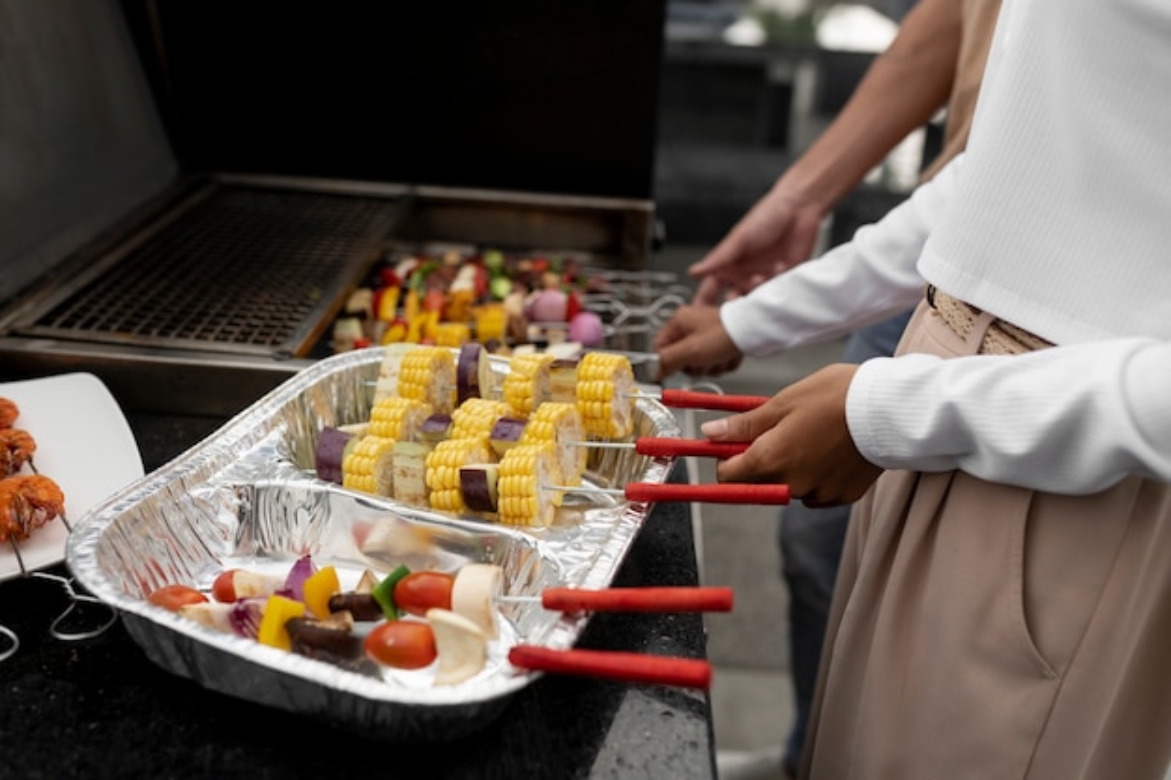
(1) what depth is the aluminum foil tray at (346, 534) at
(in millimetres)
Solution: around 981 mm
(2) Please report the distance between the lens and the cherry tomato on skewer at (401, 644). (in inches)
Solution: around 33.4 in
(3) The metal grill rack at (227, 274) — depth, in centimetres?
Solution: around 140.4 cm
